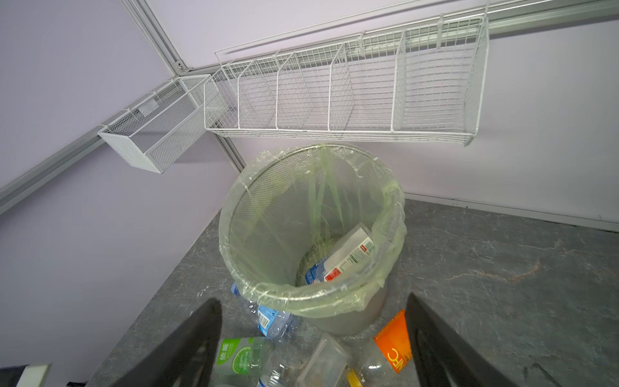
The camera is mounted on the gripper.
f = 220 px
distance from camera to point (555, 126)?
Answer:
I'd estimate 38.5 centimetres.
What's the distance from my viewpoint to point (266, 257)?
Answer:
The camera is 41.7 centimetres from point (266, 257).
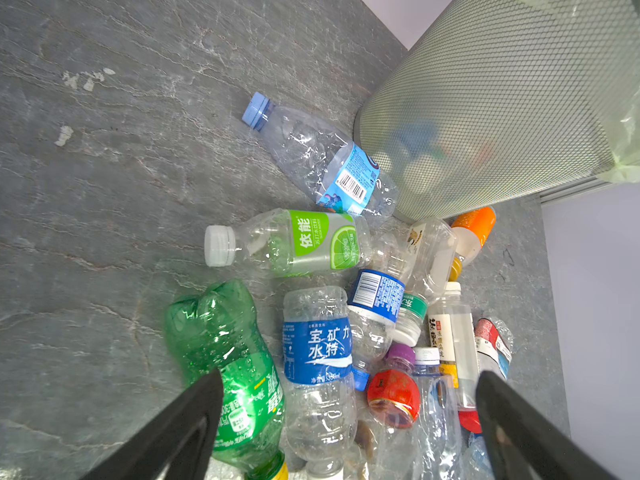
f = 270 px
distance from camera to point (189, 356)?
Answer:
I'd estimate 19.2 centimetres.
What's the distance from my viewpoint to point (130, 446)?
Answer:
The camera is 6.8 centimetres from point (130, 446).
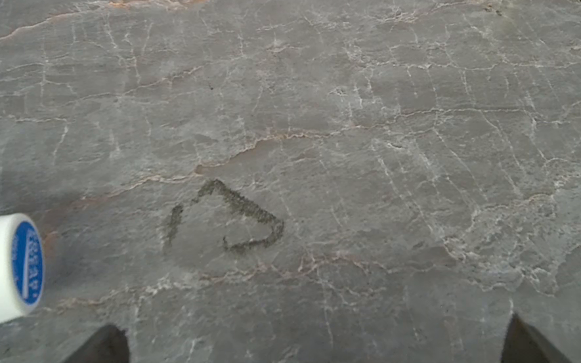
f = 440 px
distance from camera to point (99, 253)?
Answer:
I'd estimate 19.0 centimetres.
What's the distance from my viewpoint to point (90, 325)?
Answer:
The camera is 17.7 centimetres from point (90, 325).
